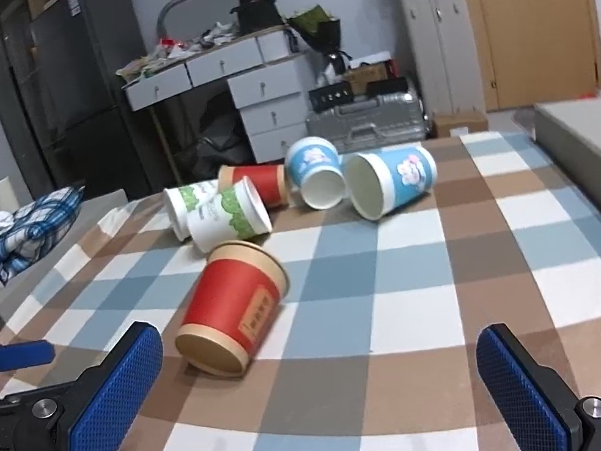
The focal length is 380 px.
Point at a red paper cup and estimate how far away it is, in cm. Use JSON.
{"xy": [241, 287], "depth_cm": 25.2}
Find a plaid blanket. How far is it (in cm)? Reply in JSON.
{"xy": [40, 223], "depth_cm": 44.0}
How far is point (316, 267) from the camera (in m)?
0.345
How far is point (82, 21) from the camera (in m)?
1.547
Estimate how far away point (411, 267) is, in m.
0.307
